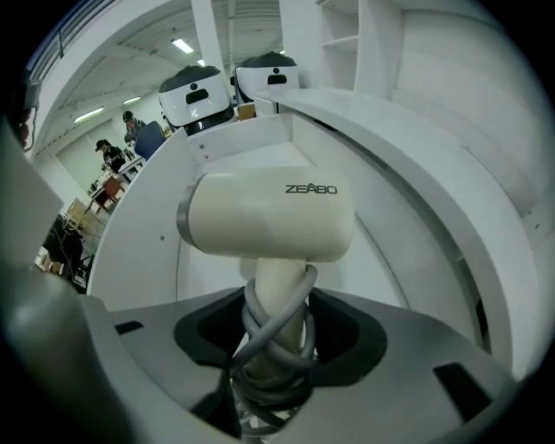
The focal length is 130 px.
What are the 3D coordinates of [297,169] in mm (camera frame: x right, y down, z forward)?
(14, -39, 93)

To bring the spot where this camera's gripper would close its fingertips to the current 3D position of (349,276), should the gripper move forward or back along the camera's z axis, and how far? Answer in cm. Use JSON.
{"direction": "forward", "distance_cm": 4.0}

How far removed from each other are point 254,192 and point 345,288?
150 millimetres

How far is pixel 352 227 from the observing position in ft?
0.260

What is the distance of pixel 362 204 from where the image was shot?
16.7 cm

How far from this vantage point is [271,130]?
311 mm

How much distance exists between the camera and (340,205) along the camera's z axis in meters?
0.079

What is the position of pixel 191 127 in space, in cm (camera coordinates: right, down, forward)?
(-64.8, -70.7, 73.8)

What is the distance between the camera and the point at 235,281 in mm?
153

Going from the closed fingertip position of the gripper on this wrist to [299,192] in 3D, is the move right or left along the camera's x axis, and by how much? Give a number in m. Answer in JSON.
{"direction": "right", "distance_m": 0.021}

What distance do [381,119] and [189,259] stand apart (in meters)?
0.322

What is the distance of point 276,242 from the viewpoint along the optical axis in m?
0.085

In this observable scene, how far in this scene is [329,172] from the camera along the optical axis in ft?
0.295

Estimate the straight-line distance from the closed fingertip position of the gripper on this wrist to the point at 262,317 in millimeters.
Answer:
34

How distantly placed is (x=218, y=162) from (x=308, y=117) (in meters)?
0.249

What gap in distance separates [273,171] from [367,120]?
0.123 m

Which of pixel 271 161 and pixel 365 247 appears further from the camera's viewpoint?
pixel 271 161

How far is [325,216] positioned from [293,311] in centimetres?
6.7

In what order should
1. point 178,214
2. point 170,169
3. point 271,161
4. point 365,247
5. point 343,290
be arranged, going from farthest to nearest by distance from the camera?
1. point 271,161
2. point 170,169
3. point 365,247
4. point 343,290
5. point 178,214

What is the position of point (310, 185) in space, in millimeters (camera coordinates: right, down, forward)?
(22, -25, 84)

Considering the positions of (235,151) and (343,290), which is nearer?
(343,290)

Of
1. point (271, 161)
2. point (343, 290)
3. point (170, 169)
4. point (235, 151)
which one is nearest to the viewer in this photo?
point (343, 290)

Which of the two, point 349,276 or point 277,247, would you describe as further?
point 349,276

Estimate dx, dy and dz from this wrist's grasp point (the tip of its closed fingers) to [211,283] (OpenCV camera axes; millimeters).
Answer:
(-82, 27, 46)

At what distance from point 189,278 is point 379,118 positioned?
327mm

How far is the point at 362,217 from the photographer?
17.3 centimetres

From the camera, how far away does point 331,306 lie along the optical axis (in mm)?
71
